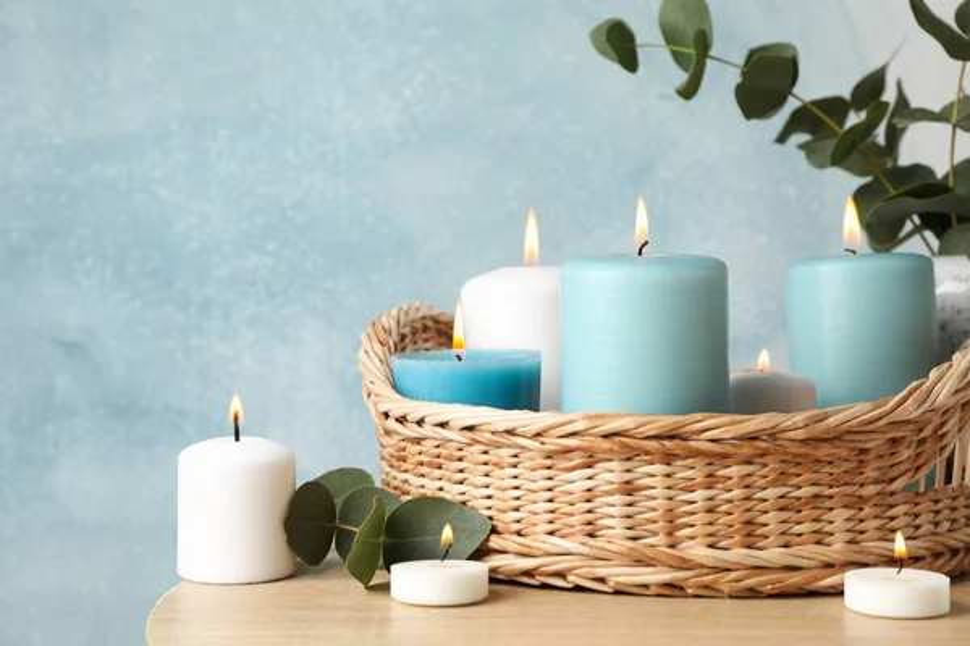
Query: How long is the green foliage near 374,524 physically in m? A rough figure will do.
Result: about 0.08 m
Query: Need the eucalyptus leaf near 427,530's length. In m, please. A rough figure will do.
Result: about 0.04 m
